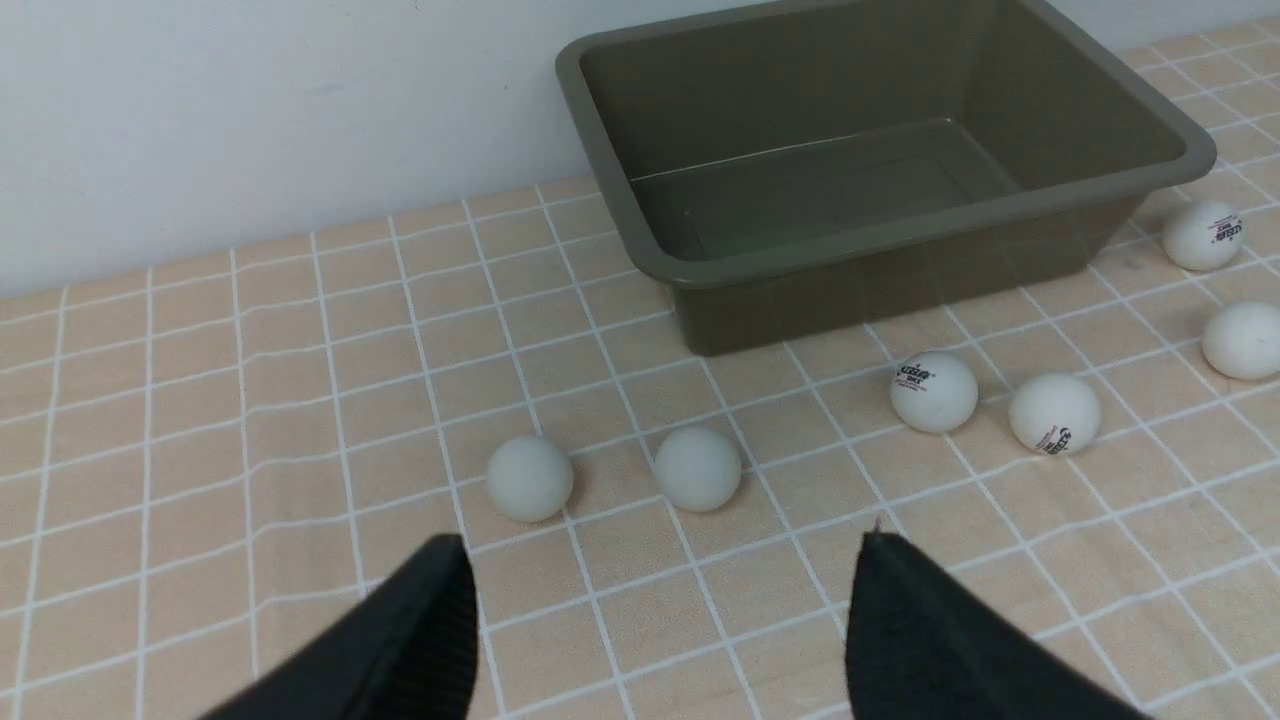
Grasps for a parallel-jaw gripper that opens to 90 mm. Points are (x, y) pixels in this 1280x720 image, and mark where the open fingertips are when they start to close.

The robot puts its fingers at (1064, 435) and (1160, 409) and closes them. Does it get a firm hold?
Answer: No

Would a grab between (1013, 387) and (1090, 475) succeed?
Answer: Yes

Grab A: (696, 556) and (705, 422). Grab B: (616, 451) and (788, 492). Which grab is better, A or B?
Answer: B

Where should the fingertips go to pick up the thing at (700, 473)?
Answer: [[629, 454], [769, 516]]

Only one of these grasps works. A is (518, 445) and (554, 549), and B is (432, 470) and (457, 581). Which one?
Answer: A

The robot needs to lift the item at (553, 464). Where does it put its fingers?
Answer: [[462, 499], [597, 465]]

